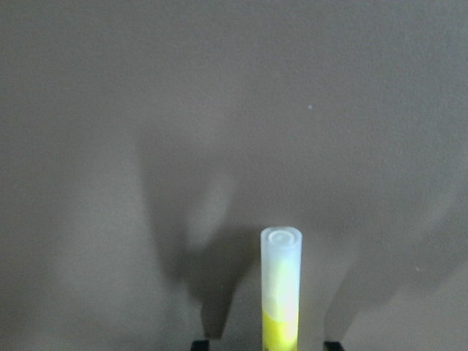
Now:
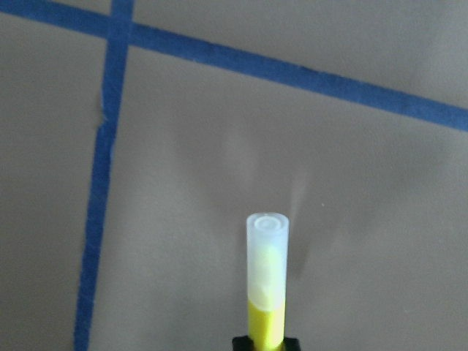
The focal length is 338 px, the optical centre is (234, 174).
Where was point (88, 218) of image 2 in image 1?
out of view
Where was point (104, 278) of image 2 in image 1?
out of view
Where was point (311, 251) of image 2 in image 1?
[274, 167]
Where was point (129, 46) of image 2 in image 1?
out of view
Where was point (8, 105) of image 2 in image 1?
out of view
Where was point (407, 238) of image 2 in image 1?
[423, 152]
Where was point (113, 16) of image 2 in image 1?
out of view
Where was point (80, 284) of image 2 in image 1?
out of view
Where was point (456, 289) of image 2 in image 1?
out of view
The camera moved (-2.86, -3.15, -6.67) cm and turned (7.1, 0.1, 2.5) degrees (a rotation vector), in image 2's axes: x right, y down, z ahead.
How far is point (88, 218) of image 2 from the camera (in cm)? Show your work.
Same point in image 1: out of view, so can't triangulate
Depth ≈ 19.1 cm
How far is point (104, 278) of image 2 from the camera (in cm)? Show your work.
Same point in image 1: out of view, so can't triangulate
Depth ≈ 20.1 cm
